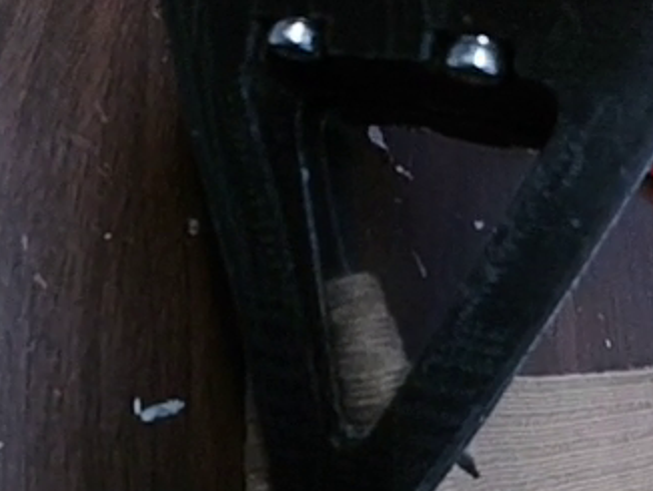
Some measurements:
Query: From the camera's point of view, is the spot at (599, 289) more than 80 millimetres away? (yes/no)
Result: yes
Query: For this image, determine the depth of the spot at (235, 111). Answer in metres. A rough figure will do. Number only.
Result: 0.08
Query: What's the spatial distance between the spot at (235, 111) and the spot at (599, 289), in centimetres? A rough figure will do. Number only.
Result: 12
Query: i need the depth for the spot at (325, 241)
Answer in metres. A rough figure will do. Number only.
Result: 0.09
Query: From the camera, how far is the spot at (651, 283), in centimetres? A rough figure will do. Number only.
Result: 17
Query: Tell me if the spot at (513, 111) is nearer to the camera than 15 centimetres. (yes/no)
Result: yes
